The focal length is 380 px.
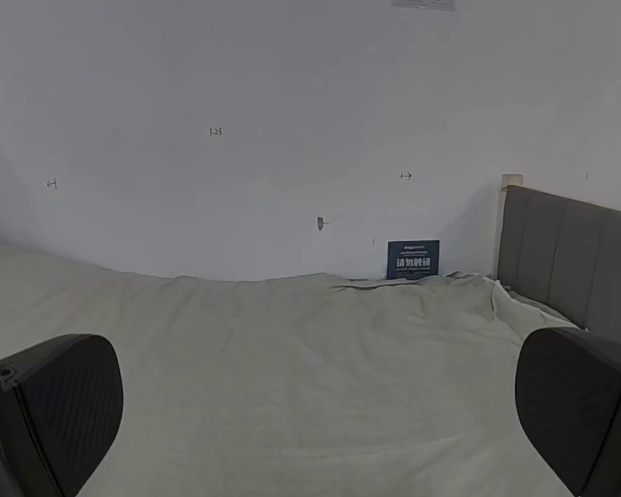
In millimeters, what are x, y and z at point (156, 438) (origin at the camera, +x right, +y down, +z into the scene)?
(-226, 298, 512)

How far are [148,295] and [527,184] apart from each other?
1.257m

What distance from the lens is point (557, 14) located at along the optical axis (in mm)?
995

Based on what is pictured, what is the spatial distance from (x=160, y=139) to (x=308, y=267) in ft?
2.085

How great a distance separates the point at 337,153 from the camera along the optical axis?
1144mm

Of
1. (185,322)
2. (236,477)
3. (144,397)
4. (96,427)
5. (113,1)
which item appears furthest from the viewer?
(113,1)

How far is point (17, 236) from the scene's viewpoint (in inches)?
48.50

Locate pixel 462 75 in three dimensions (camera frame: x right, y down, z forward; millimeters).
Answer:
(498, -540, 1071)

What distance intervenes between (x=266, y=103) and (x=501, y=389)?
3.223 ft

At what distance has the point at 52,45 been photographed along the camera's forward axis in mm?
1033

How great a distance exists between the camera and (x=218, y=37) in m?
1.039

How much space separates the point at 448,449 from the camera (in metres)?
0.495

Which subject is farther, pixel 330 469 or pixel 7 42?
pixel 7 42

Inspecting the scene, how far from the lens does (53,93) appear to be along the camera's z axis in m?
1.085

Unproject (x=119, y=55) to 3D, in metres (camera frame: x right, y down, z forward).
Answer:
(-0.654, -0.610, 1.051)

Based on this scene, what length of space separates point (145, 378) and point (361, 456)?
0.398 metres

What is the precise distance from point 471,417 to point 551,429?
0.553 m

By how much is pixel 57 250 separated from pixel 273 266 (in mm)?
826

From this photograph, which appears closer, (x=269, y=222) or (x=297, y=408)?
(x=297, y=408)

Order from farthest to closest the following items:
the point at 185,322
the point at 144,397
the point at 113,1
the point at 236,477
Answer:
the point at 113,1
the point at 185,322
the point at 144,397
the point at 236,477

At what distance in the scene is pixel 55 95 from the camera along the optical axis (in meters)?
1.087

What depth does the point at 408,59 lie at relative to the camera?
1.058 meters

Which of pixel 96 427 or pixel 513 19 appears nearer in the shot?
pixel 96 427
